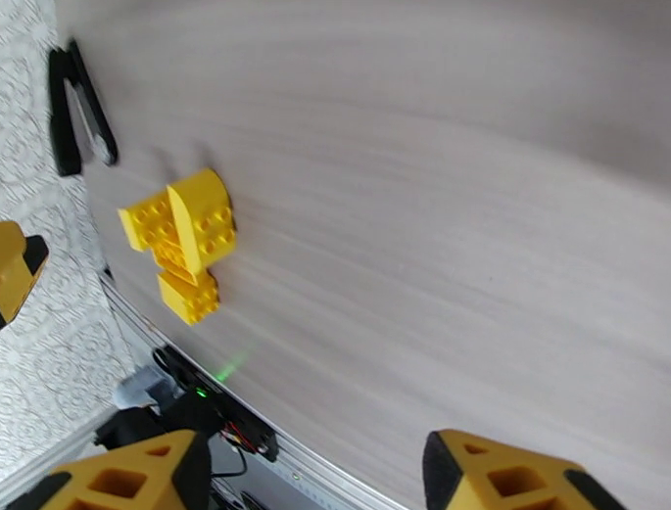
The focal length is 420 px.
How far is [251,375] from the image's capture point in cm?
35.8

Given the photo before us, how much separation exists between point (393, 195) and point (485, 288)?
0.183 ft

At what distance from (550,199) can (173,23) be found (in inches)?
9.03

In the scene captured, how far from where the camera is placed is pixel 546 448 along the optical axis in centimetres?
17.9

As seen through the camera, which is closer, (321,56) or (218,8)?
(321,56)

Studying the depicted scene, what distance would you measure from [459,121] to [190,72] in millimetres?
168

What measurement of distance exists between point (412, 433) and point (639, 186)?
0.202m

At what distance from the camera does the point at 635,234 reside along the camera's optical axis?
4.44 inches

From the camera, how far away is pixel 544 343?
6.17 inches

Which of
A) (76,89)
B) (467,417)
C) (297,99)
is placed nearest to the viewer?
(297,99)

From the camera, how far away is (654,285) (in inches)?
4.47

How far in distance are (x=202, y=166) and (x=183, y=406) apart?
29.3 centimetres

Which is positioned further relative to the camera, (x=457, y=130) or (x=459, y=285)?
(x=459, y=285)

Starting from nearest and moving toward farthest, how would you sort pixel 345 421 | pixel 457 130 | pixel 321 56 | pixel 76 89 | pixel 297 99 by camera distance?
1. pixel 457 130
2. pixel 321 56
3. pixel 297 99
4. pixel 345 421
5. pixel 76 89

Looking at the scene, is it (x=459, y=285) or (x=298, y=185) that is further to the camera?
(x=298, y=185)

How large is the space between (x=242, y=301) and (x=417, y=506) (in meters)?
0.222

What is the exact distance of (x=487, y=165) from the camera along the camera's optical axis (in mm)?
141

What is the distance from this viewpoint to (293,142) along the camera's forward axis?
0.646 ft

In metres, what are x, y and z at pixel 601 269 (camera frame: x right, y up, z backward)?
(0.098, -0.006, -0.127)

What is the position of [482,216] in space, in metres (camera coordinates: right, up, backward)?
(0.057, 0.015, -0.152)

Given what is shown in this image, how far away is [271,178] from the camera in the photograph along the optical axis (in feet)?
0.719

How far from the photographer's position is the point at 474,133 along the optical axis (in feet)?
0.453

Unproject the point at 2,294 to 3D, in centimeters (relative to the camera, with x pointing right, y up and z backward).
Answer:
(-22.2, -2.7, -20.3)
